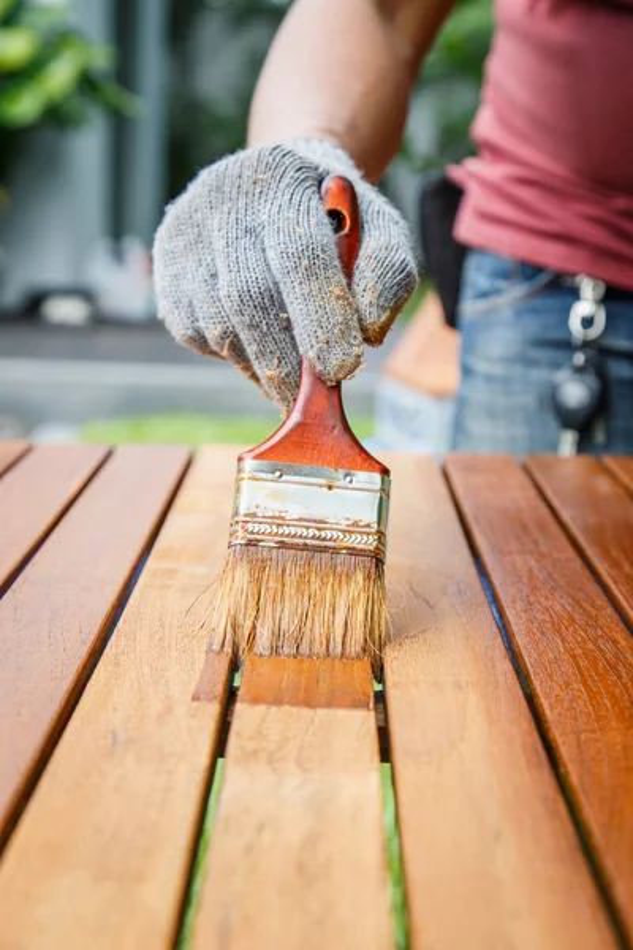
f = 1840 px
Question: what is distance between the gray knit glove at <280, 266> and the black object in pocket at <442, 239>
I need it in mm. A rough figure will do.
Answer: The distance is about 529 mm.

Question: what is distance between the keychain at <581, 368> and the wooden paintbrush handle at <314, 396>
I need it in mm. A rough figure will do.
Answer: The distance is about 402 mm.

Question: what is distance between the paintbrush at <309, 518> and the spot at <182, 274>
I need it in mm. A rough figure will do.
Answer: The distance is about 133 mm.

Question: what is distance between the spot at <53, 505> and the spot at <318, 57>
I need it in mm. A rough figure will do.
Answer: The distance is about 279 mm.

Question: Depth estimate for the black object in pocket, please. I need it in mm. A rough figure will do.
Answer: It's about 1294 mm away.

